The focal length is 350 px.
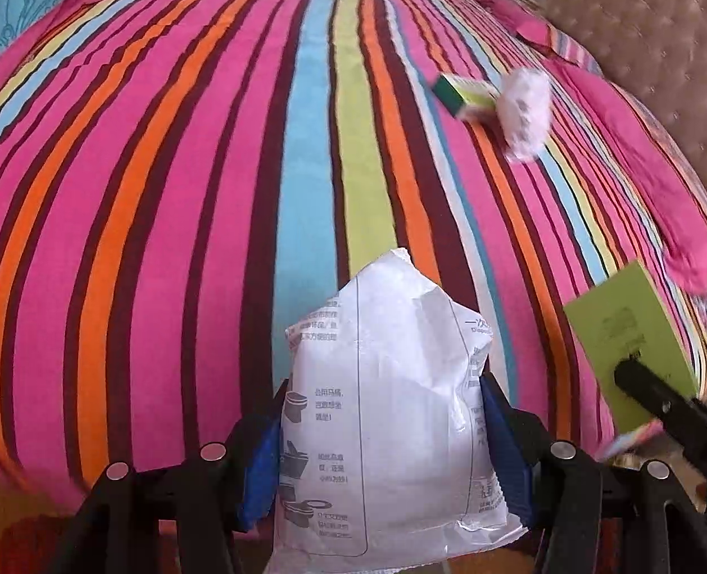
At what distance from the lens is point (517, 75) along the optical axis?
0.255m

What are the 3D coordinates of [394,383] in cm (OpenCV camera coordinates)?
(1.1, 2.6, 9.0)

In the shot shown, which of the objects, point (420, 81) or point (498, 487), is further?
point (420, 81)

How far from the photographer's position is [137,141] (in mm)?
171

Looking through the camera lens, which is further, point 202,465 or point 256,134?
point 256,134

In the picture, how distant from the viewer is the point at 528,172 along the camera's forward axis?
0.987ft

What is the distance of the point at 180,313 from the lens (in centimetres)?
14.2

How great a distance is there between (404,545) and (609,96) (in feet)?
3.107

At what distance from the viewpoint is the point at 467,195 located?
0.245 m

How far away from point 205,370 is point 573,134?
1.999 feet

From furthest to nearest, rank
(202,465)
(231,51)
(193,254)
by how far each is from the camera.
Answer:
1. (231,51)
2. (193,254)
3. (202,465)

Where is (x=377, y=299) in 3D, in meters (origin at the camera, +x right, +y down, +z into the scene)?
(0.007, 0.004, 0.105)

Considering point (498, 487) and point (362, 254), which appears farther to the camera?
point (362, 254)

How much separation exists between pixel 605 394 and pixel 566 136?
44.7 centimetres

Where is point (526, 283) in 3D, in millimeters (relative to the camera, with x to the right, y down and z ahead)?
(121, -3, 222)

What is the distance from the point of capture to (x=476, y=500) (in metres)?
0.081

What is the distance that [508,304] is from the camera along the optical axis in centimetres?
20.6

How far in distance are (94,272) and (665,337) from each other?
0.289 meters

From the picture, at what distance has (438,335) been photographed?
0.102 m

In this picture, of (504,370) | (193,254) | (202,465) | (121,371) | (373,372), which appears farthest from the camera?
(504,370)

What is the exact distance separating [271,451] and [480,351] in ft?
0.228

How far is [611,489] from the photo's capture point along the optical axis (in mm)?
54

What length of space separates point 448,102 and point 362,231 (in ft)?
0.674
